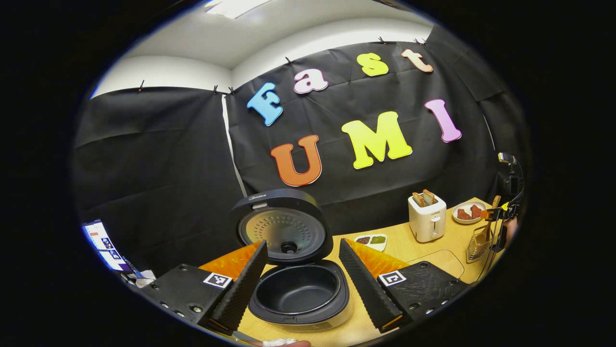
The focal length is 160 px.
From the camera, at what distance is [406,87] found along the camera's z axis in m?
0.590

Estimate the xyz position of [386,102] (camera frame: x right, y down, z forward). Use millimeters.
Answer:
(425, -437, 652)

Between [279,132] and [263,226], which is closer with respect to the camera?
[263,226]

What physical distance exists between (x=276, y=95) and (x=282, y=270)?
1.058 metres

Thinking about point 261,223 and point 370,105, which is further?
point 370,105

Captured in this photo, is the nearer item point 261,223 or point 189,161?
point 261,223

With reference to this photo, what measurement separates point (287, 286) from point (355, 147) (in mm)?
722

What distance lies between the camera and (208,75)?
3.963ft

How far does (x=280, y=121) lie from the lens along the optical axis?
0.897 metres

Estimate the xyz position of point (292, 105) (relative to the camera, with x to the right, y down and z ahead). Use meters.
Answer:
(-0.089, -0.492, 0.866)

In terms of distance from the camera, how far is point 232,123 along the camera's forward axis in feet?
3.229

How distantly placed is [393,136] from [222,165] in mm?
1038

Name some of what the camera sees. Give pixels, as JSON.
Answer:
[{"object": "black rice cooker", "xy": [299, 295]}, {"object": "wire chopstick holder", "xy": [477, 242]}]

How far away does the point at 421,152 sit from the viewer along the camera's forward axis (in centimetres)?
60.4

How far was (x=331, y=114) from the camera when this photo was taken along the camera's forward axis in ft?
2.569

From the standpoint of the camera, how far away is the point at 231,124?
38.74 inches

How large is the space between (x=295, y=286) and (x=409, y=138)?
2.725 ft

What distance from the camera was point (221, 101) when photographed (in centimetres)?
93.5
